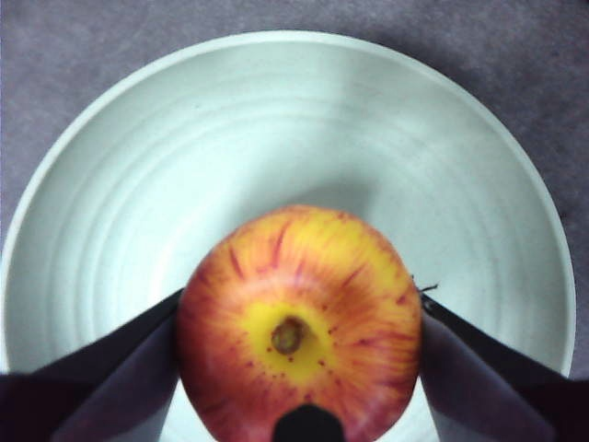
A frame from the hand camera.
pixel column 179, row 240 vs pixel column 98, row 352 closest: pixel column 98, row 352
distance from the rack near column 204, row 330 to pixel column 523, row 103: can't see any rack
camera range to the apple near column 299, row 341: 99 mm
